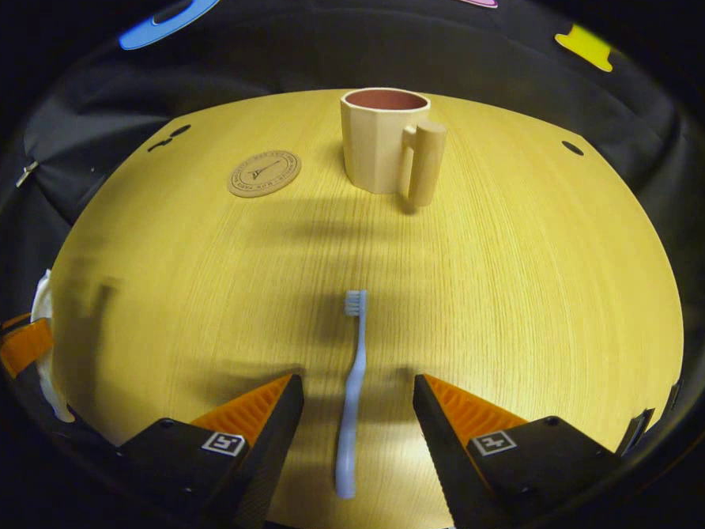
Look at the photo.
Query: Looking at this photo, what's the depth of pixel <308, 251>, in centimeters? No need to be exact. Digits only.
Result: 20
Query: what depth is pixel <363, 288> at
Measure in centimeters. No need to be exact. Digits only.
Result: 18
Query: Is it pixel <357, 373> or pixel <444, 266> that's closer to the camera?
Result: pixel <357, 373>
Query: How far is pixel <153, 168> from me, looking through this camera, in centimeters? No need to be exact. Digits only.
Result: 32
